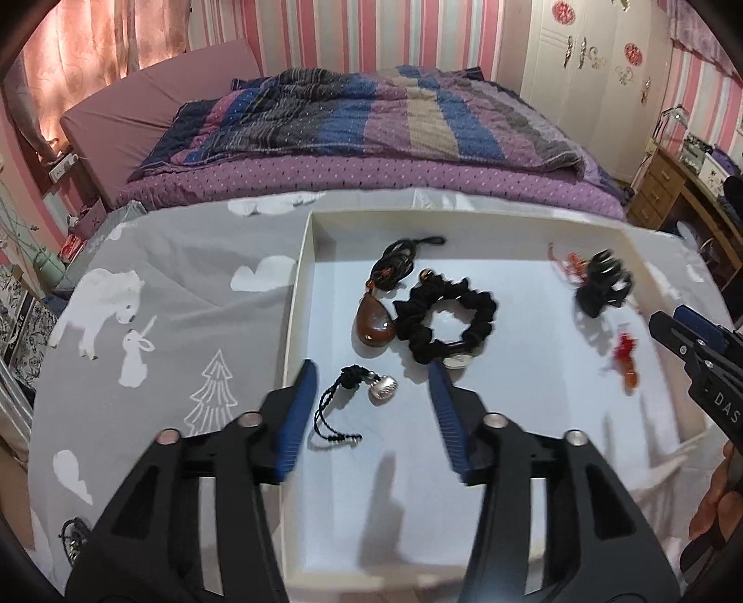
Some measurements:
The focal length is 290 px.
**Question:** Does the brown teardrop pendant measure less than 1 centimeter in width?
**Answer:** no

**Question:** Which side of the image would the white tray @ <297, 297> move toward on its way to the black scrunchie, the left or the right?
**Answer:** right

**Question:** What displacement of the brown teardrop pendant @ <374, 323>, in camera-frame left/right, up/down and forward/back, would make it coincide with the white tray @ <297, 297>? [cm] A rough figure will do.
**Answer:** 5 centimeters left; 2 centimeters up; 1 centimeter back

